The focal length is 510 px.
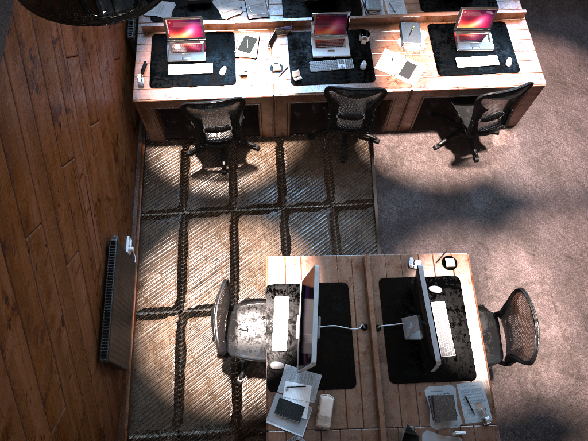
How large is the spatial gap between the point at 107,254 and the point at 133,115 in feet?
5.77

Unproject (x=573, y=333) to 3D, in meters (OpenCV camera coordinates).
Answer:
(2.67, 1.08, 4.85)

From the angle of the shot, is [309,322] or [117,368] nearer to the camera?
[309,322]

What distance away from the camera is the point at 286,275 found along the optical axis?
4.26 meters

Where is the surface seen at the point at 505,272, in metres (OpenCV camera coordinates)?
(2.12, 0.52, 5.09)

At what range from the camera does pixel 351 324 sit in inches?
162

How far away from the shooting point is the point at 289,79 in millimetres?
5071

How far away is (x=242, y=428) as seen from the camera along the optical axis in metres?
4.47

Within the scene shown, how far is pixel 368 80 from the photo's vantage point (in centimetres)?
508

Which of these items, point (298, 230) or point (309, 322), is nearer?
point (309, 322)

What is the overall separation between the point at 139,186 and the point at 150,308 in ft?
4.22

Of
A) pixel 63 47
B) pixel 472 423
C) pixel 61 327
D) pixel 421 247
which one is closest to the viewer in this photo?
pixel 61 327

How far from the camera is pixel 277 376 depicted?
3.92 metres

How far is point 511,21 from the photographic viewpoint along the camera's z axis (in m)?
5.44

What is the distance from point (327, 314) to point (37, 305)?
2.12 m

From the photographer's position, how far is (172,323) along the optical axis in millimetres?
4809

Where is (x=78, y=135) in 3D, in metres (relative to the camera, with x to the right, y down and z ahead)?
(-1.59, -0.62, 3.75)

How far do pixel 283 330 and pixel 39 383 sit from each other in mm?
1775

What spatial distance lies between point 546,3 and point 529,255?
139 inches

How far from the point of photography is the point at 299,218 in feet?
17.3

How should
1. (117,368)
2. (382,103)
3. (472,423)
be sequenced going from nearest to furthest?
1. (472,423)
2. (117,368)
3. (382,103)

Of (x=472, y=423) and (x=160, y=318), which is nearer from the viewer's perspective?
(x=472, y=423)

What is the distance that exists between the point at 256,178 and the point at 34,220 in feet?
9.03
